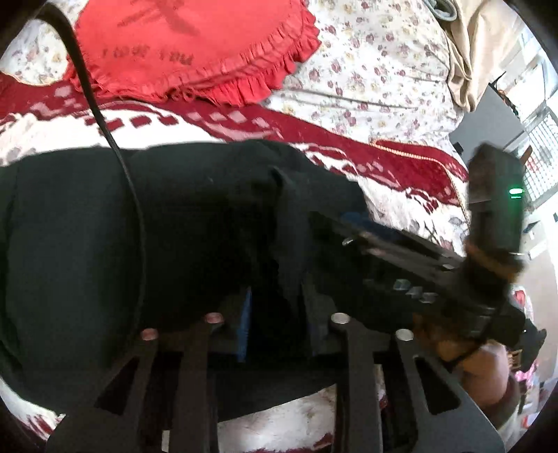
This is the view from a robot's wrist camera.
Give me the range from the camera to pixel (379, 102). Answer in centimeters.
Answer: 41.8 centimetres
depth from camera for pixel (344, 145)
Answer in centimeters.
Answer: 34.7 centimetres
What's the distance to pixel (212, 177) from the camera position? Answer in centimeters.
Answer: 13.6 centimetres
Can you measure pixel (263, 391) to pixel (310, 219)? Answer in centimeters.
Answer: 12.6 centimetres
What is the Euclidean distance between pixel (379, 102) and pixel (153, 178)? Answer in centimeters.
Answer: 53.1 centimetres
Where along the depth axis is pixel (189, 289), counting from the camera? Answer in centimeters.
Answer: 10.4 centimetres
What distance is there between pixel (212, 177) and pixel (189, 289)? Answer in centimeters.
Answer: 7.4 centimetres
